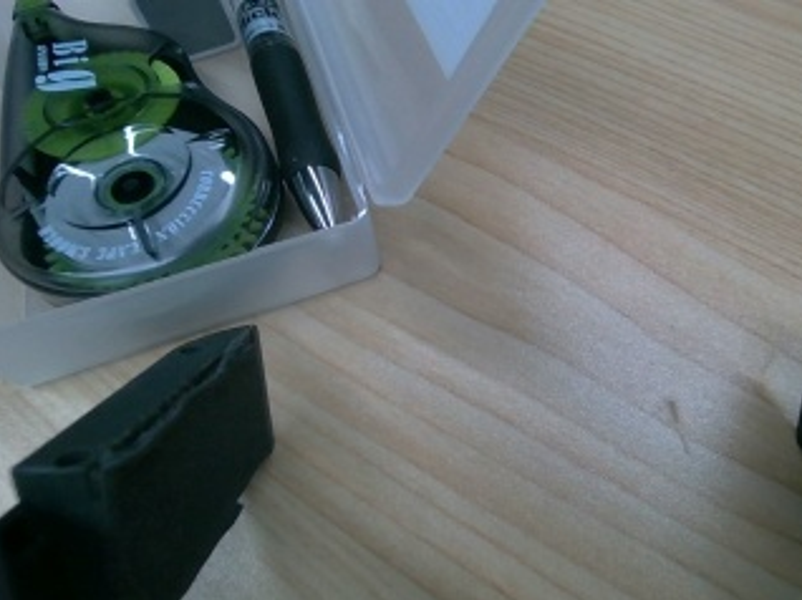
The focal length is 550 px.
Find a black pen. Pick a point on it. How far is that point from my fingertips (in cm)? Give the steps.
Where the fingertips would meet: pixel (529, 334), depth ≈ 11.2 cm
Black pen: pixel (311, 170), depth ≈ 11.0 cm
Forward = object depth − fingertip depth = 11.0 − 11.2 = -0.2 cm
Right of the fingertips ≈ -4.4 cm
Down from the fingertips ≈ -3.3 cm
Total distance = √(forward² + right² + down²) = √((-0.2)² + (-4.4)² + (-3.3)²) = 5.5 cm
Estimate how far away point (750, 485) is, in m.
0.093
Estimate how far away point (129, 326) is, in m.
0.097
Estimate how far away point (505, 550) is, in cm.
8.8
